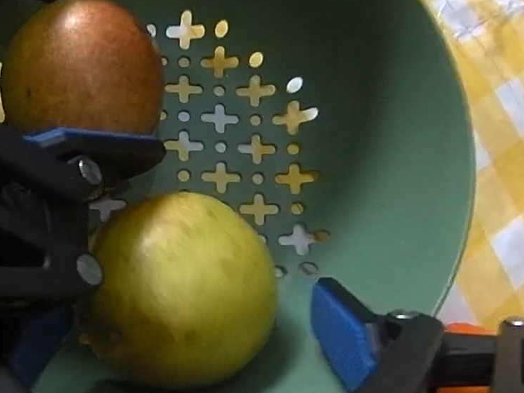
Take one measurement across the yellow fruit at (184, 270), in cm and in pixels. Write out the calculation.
Real span ≈ 5.9 cm
Endpoints: (168, 390), (196, 193)
Apparent span = √((196 - 168)² + (390 - 193)²) = 199 px
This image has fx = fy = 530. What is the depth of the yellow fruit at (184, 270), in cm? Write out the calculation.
Distance = focal length × real span / apparent span = 530 × 5.9 / 199 = 15.7 cm
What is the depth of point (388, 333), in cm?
9.8
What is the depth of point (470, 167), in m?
0.148
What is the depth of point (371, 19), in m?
0.187
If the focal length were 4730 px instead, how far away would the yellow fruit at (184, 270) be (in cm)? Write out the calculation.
Distance = focal length × real span / apparent span = 4730 × 5.9 / 199 = 140.2 cm
